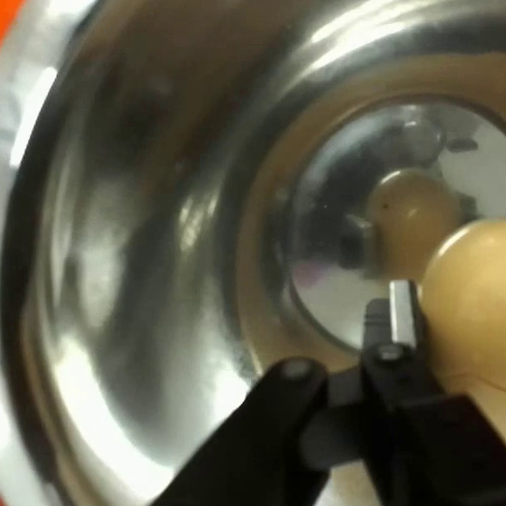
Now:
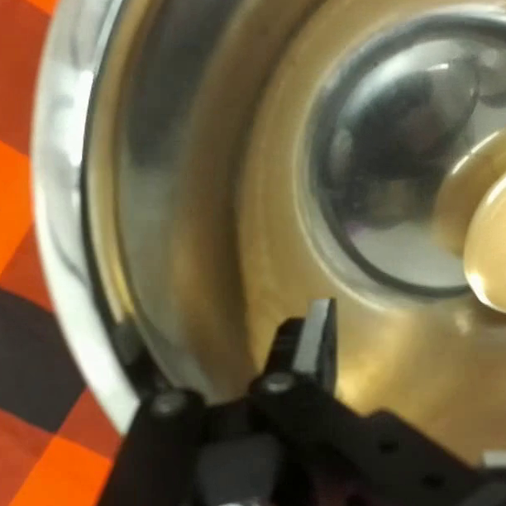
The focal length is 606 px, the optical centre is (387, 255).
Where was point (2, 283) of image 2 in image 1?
out of view
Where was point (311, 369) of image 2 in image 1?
on the gripper
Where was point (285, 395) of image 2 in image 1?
on the gripper
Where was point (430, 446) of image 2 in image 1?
on the gripper
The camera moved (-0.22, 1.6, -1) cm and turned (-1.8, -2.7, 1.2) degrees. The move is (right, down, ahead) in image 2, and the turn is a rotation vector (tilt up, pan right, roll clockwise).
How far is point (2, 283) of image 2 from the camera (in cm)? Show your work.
In image 1: out of view, so can't triangulate
Estimated depth ≈ 19.1 cm
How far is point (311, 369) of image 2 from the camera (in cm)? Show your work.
In image 1: it moves with the camera, so can't triangulate
Estimated depth ≈ 12.3 cm
